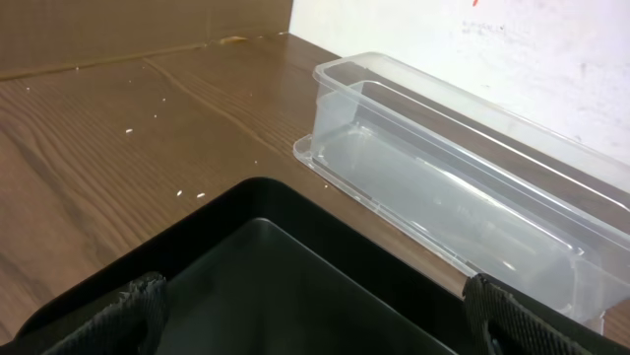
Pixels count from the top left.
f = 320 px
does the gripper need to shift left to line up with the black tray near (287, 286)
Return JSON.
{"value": true}

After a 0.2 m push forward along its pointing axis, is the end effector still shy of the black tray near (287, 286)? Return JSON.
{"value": false}

